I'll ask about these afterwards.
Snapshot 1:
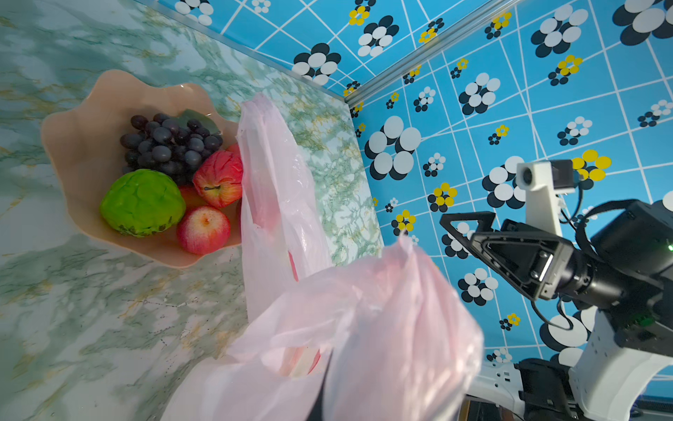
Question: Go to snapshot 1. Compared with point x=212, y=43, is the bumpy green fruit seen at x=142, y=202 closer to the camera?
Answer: yes

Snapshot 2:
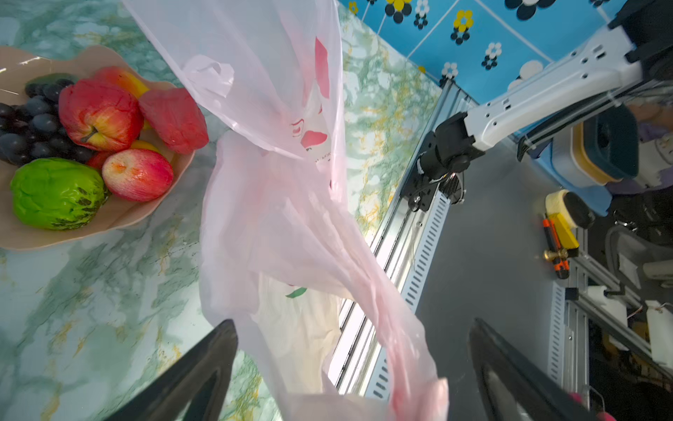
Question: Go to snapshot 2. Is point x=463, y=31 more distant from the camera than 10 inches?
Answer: yes

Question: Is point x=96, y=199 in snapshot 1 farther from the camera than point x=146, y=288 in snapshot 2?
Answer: no

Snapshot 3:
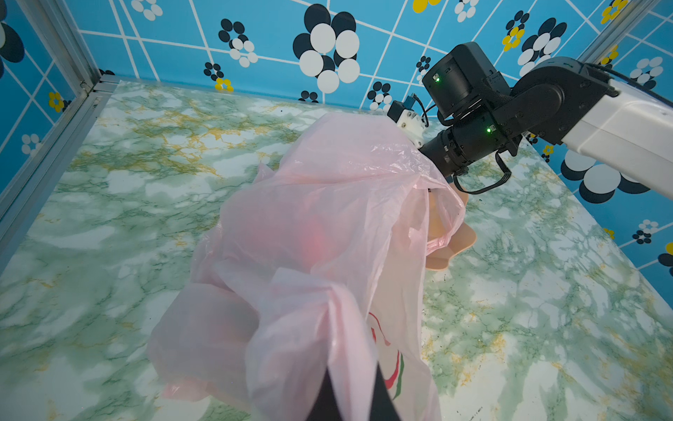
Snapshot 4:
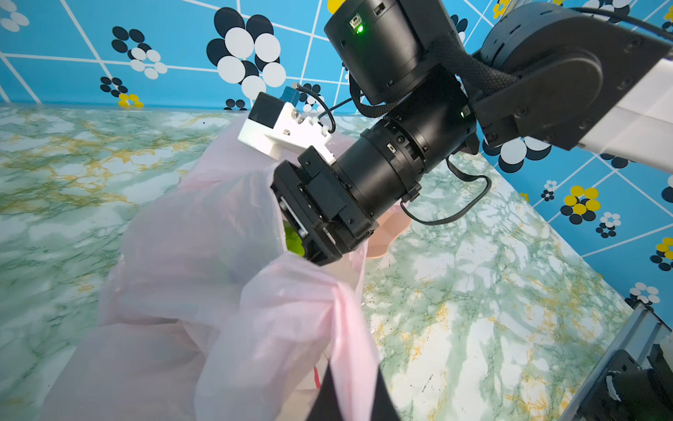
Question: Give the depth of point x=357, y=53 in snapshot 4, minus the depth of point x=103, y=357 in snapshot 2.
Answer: -6.6 inches

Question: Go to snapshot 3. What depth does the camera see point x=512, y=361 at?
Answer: approximately 13.7 inches

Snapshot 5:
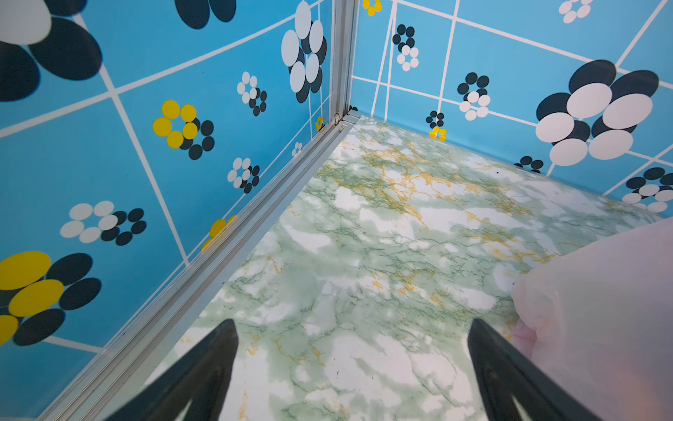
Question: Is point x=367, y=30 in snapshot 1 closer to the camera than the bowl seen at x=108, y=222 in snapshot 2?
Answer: no

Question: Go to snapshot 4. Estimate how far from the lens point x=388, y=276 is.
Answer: approximately 16.0 inches

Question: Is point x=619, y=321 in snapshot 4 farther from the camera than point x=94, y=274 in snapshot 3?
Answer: yes

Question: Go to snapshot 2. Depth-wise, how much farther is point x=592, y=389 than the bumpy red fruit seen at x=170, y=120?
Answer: approximately 7.9 inches

